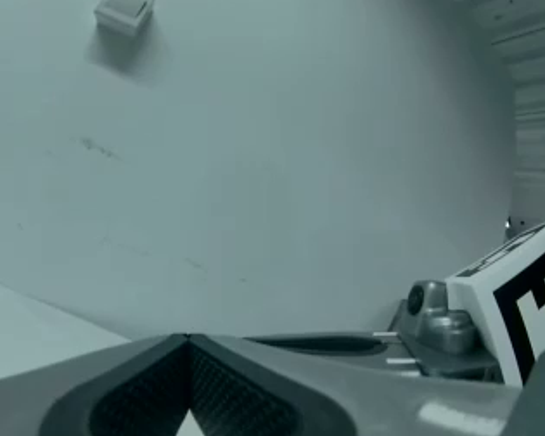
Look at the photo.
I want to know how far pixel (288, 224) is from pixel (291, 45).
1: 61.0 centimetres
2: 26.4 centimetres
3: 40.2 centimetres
3

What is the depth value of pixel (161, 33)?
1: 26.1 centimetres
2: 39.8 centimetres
2

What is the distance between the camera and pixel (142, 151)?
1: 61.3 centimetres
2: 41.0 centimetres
2

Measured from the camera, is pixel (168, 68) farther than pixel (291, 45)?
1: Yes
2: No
2

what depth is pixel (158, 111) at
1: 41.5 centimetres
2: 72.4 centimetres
1

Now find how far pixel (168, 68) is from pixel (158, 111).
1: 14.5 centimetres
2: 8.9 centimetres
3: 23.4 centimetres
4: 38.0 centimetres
2

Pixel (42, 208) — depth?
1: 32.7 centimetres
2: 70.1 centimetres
1

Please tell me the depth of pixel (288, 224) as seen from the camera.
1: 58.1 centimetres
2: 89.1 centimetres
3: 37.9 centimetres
1

